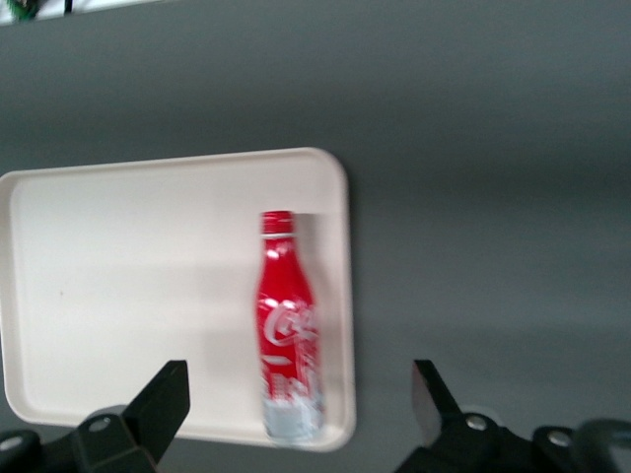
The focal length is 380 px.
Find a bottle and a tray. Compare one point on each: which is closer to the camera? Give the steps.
Bottle: pixel (286, 315), depth: about 31.9 cm
Tray: pixel (128, 296), depth: about 39.1 cm
Compare the depths: 31.9 < 39.1
Answer: bottle
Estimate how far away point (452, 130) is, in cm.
32.8
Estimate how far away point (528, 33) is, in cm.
31.4
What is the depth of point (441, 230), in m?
0.33
